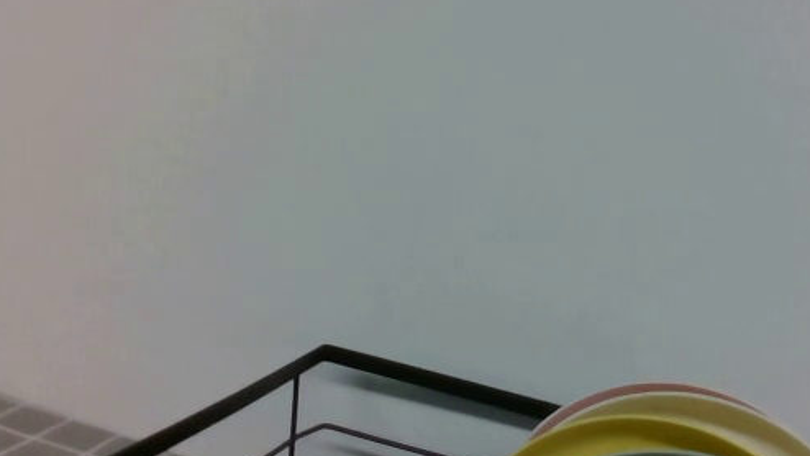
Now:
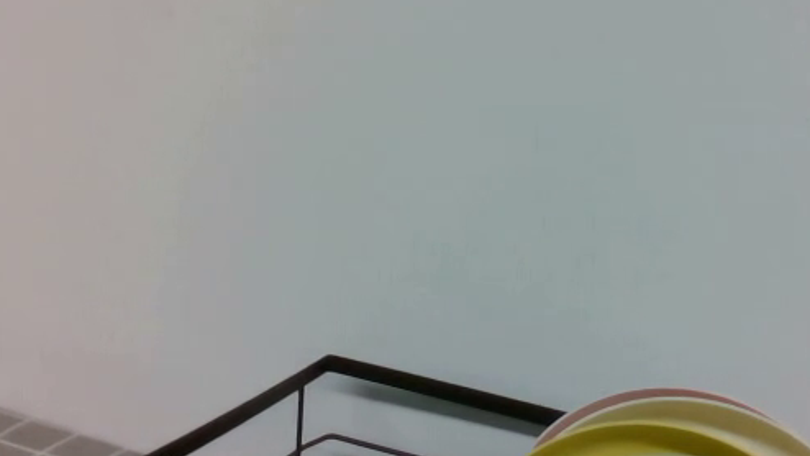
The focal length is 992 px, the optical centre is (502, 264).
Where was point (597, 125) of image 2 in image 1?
[598, 119]
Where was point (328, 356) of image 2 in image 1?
[324, 346]
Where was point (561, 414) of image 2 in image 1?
[556, 407]
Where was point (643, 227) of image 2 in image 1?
[642, 222]
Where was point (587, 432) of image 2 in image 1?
[583, 425]
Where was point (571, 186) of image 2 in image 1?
[571, 179]
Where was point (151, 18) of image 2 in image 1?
[152, 3]
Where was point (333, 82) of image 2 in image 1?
[334, 71]
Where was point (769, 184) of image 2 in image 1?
[769, 181]
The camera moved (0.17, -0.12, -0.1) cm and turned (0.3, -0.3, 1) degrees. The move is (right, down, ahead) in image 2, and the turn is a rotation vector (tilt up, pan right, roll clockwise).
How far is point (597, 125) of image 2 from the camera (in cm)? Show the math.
In image 1: (598, 119)
Lens distortion: small
With the camera's turn undone = (598, 119) rotated by (-0.3, 0.3, -1) degrees = (601, 123)
Shift in x = 601 - 597 = 4 px, too small to triangulate
Estimated depth ≈ 58.5 cm
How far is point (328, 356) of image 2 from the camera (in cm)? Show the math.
In image 1: (324, 346)
Lens distortion: small
With the camera's turn undone = (324, 346) rotated by (-0.3, 0.3, -1) degrees = (331, 354)
Shift in x = 331 - 328 = 3 px, too small to triangulate
Estimated depth ≈ 67.1 cm
